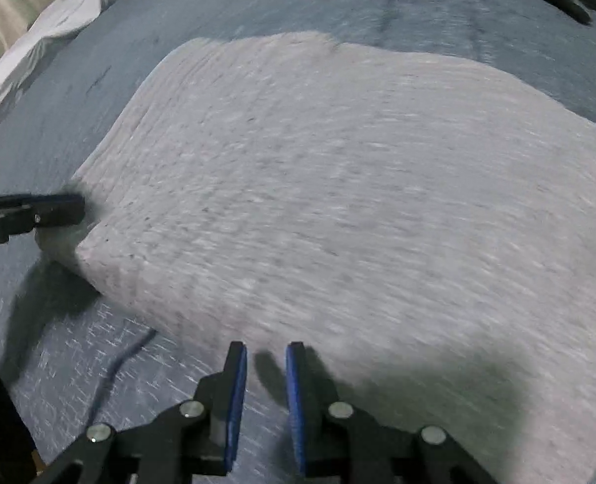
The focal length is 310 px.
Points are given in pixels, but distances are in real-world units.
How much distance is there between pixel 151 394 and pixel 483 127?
0.267 metres

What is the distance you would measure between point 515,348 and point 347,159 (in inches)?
5.13

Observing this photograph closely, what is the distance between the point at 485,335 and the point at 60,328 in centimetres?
28.9

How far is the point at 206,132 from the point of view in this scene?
0.208 m

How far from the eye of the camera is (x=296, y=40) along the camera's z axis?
0.230 m

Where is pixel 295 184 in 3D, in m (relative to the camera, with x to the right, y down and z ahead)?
(-0.001, -0.032, 0.169)

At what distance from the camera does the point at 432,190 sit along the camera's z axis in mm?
148

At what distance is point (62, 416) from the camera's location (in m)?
0.153

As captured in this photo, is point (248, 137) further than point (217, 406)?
Yes

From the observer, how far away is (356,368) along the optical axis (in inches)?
4.37

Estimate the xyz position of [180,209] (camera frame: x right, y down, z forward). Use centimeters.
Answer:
(-7.2, -2.1, 17.7)

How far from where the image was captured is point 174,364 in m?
0.158

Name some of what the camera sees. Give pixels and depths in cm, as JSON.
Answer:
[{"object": "garment", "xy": [367, 211], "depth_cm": 15.0}]

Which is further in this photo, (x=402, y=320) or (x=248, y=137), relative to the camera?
(x=248, y=137)

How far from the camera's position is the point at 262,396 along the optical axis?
0.138 m

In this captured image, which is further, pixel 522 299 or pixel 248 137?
pixel 248 137

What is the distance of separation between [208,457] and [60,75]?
0.760 meters

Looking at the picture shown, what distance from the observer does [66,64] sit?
461 millimetres
